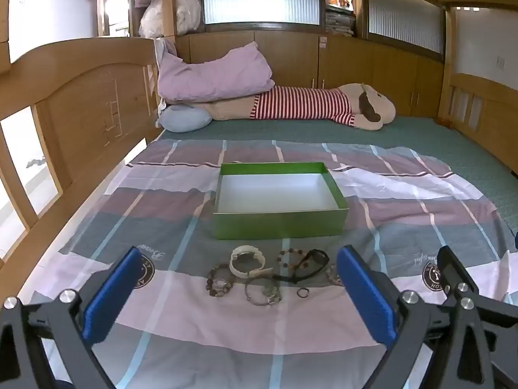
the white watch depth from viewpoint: 0.414 m.
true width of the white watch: 0.066 m.
